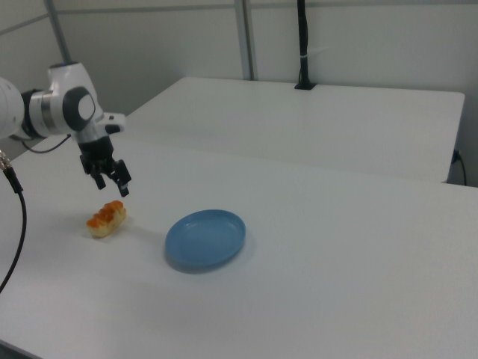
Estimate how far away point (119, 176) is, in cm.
110.4
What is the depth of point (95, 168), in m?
1.145
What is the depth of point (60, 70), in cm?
97.2
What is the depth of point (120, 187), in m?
1.141
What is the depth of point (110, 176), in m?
1.123
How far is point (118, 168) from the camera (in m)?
1.098
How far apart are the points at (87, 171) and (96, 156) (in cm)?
12.0
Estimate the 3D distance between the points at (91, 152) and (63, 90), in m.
0.187
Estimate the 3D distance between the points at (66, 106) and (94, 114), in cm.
12.1
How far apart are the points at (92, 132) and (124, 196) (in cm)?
19.0
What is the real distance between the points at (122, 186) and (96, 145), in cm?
12.3
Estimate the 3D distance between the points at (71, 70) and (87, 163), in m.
0.278
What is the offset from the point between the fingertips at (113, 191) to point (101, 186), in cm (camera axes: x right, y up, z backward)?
-3.7, 1.1, -2.0
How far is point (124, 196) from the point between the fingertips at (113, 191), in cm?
5.0
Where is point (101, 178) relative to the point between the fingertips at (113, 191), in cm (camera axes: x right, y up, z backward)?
-3.7, 3.3, -1.2
